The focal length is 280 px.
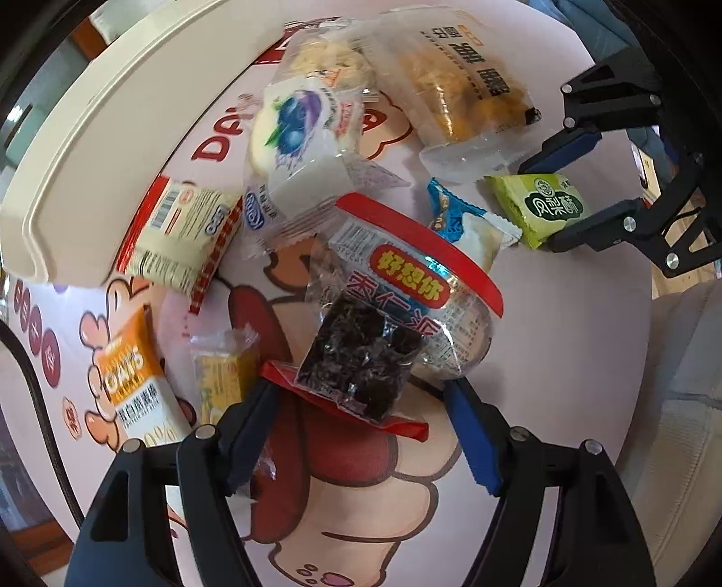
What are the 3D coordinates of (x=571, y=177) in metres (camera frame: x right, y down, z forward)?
(0.150, -0.091, 0.137)

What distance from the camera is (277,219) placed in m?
0.112

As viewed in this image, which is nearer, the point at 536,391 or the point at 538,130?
the point at 536,391

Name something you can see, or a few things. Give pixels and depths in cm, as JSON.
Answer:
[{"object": "blueberry bread pack", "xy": [303, 136], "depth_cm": 9.7}, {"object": "small yellow cake", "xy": [221, 375], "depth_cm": 10.8}, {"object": "cracker pack", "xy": [181, 235], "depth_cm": 12.4}]

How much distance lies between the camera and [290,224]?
0.117 meters

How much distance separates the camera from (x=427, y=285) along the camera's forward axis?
0.314 feet

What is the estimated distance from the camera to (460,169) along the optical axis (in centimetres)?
12.9

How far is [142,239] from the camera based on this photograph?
0.125m

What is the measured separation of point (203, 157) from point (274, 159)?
0.303 ft

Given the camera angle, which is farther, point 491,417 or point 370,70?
point 370,70

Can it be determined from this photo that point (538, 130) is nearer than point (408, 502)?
No

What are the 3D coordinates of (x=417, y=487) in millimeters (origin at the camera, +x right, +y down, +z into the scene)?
(29, 90, 115)

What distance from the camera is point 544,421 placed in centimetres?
11.6

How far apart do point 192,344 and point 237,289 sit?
1.49 inches

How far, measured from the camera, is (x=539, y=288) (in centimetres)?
12.7

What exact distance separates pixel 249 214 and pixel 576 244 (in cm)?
16.2

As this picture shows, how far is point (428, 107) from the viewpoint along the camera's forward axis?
0.105m

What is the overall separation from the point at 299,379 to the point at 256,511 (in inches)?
3.65
